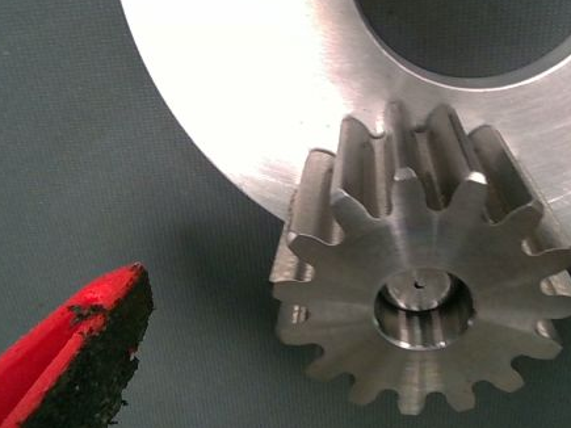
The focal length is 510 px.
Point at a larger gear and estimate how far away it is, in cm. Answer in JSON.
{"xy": [423, 259], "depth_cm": 7.8}
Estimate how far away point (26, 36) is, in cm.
10.5
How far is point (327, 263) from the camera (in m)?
0.08
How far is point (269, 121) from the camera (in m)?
0.10
